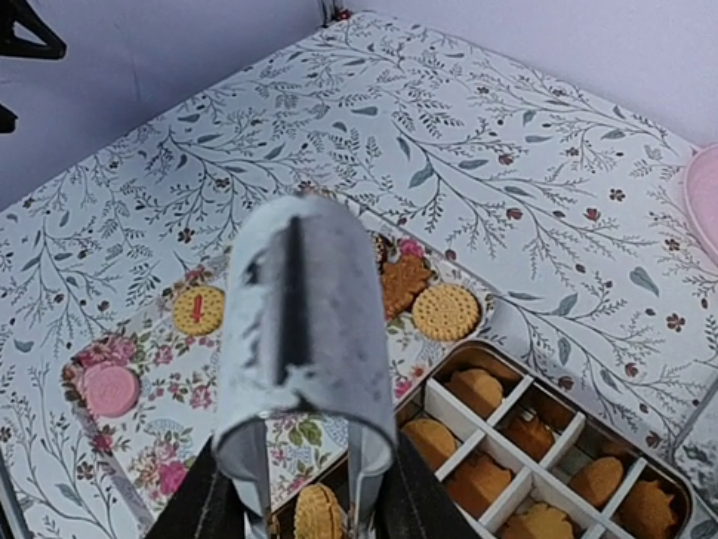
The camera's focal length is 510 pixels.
* **the floral tray at (150, 446) approach-axis distance ahead of gripper:** 0.152 meters.
* **in-plane offset from the gripper axis to the floral tray at (150, 446):** Left 0.110 meters, down 0.212 meters.
* **end effector tip to the round golden cookie at (446, 313) distance:** 0.277 meters.
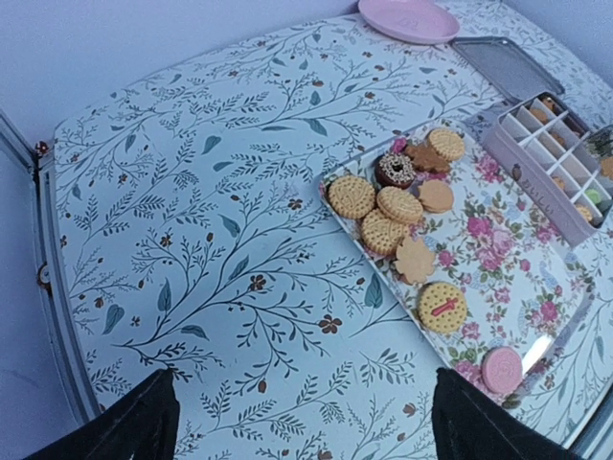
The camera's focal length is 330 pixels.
* **the floral tray at (496, 246) approach-axis distance ahead of gripper:** 0.205 meters.
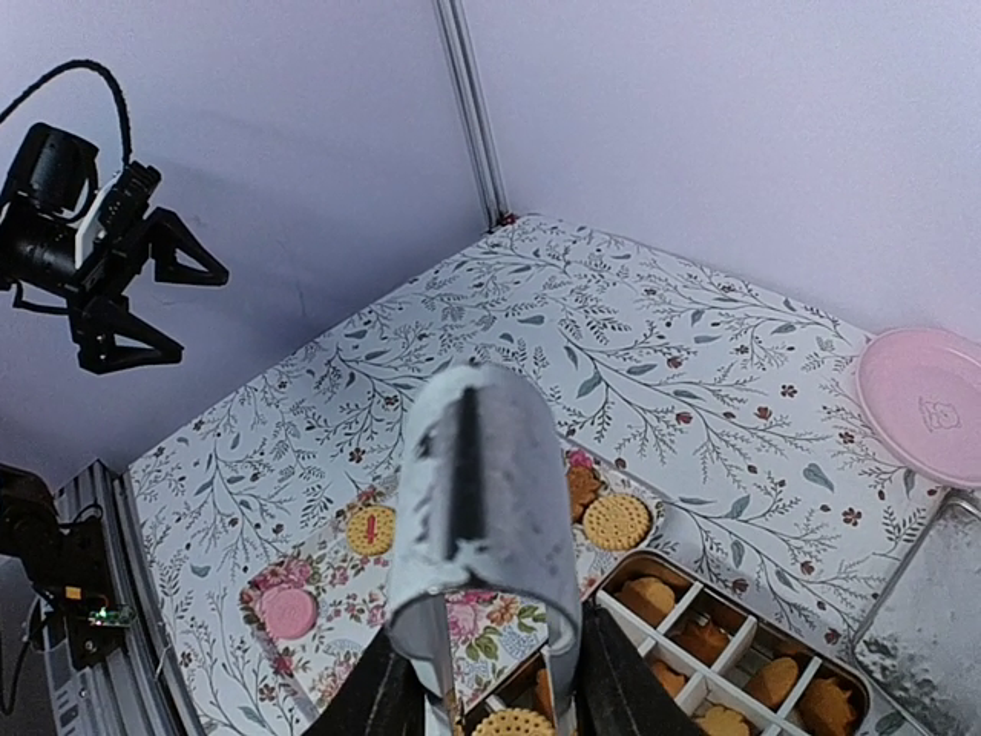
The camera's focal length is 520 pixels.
* **the round golden cookie at (618, 520) approach-axis distance ahead of gripper:** 0.217 meters.
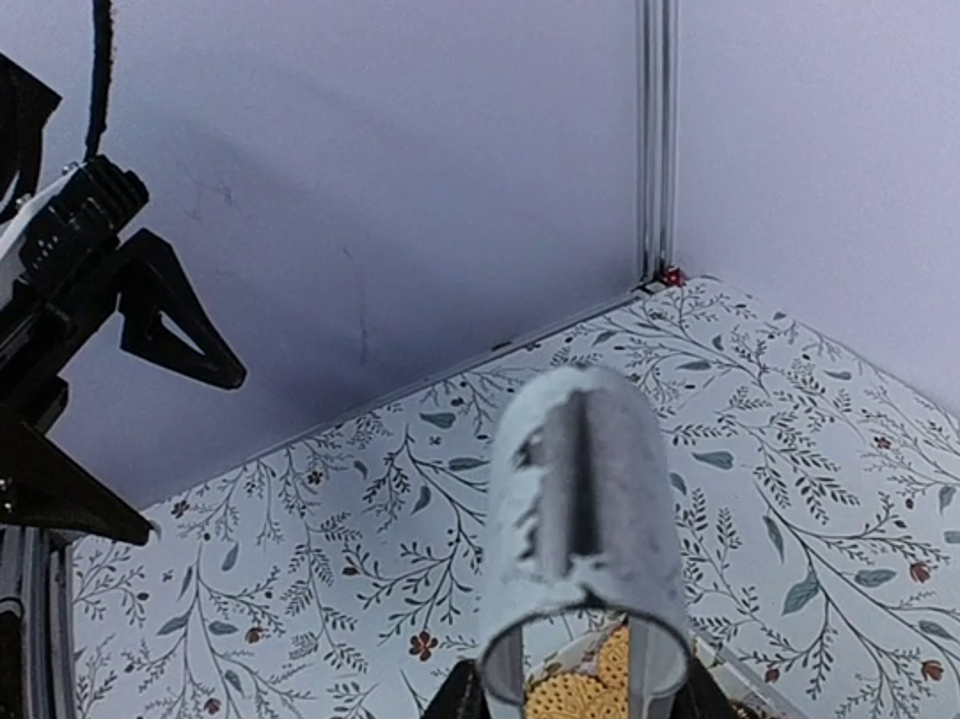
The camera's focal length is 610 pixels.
* **the round golden cookie at (558, 702) approach-axis distance ahead of gripper:** 0.123 meters.
